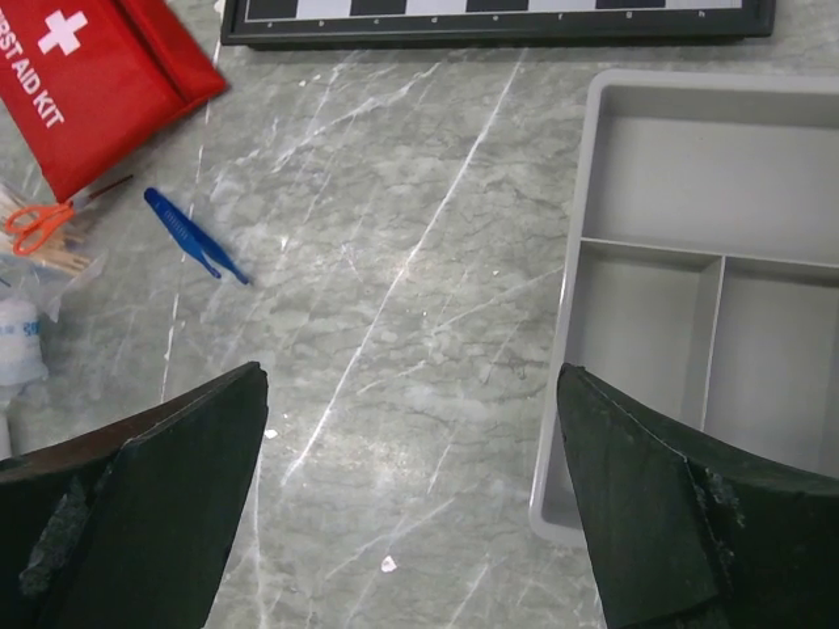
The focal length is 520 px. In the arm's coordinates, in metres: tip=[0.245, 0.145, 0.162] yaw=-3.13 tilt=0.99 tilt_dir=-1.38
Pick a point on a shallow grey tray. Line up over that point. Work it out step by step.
Shallow grey tray: pixel (700, 298)
Going straight down, the gripper lands at: (491, 367)
Gap right in the picture ≈ 0.109 m
Gap up in the picture ≈ 0.036 m
Picture right, in the arm's axes = (cos(yaw), sin(yaw)) = (cos(-3.13), sin(-3.13)) = (-1.000, -0.012)
Picture up, in the arm's axes = (-sin(yaw), cos(yaw)) = (0.012, -1.000)
Move = gap right · picture right + gap up · picture up = 0.109 · (-1.000, -0.012) + 0.036 · (0.012, -1.000) = (-0.109, -0.037) m
New position = tip + move = (0.245, 0.145) + (-0.109, -0.037) = (0.136, 0.108) m
Length of the move = √((-0.109)² + (-0.037)²) = 0.115 m
Lined up to begin with (within 0.02 m)? 0.115 ≥ 0.02, so no
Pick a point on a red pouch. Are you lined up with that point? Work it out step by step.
Red pouch: pixel (97, 72)
Going straight down, the gripper lands at: (491, 367)
Gap right in the picture ≈ -0.252 m
Gap up in the picture ≈ 0.191 m
Picture right, in the arm's axes = (cos(yaw), sin(yaw)) = (cos(-3.13), sin(-3.13)) = (-1.000, -0.012)
Picture up, in the arm's axes = (-sin(yaw), cos(yaw)) = (0.012, -1.000)
Move = gap right · picture right + gap up · picture up = -0.252 · (-1.000, -0.012) + 0.191 · (0.012, -1.000) = (0.254, -0.188) m
New position = tip + move = (0.245, 0.145) + (0.254, -0.188) = (0.499, -0.043) m
Length of the move = √(0.254² + (-0.188)²) = 0.316 m
Lined up (within 0.02 m)? 0.316 ≥ 0.02, so no
